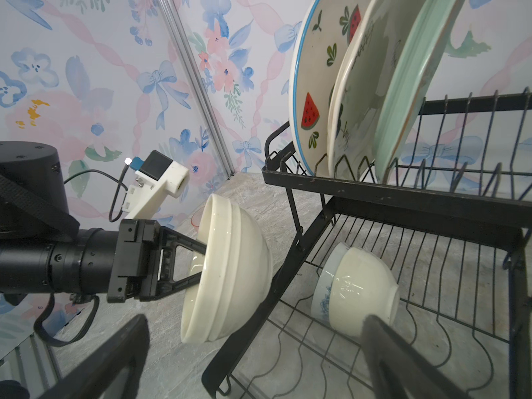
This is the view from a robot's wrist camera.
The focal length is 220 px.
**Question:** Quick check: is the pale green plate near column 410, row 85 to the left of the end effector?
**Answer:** No

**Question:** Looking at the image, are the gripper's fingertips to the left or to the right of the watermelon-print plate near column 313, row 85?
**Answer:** left

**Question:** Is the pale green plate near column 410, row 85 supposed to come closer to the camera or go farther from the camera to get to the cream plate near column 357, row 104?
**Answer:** farther

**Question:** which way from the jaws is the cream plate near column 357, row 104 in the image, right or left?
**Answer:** right

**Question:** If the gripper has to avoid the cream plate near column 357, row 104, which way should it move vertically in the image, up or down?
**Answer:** down

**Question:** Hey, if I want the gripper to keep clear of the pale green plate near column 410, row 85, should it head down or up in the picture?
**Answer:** down

